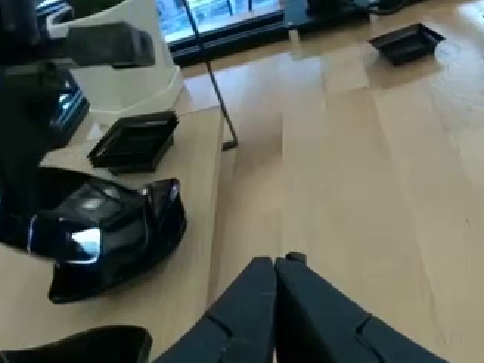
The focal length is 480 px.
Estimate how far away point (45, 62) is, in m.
0.265
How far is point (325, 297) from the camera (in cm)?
8.2
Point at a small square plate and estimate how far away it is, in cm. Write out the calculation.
Position in the image: (408, 43)
Endpoints: (381, 53), (437, 33)
Size in the image = sqrt((437 - 381)^2 + (53 - 33)^2) = 59 px
Physical size: about 6.5 cm
Depth = focal length * physical size / size in the image = 480 * 6.5 / 59 = 52.9 cm
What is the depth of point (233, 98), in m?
0.576
